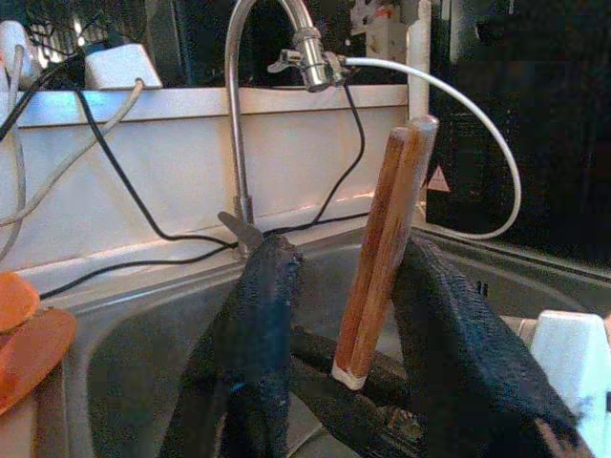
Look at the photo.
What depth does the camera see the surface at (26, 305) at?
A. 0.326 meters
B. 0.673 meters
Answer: A
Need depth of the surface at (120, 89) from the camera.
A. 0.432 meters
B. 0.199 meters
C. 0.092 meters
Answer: A
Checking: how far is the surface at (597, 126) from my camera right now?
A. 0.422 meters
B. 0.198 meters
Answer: A
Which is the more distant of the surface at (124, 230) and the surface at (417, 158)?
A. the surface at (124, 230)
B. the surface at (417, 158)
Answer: A
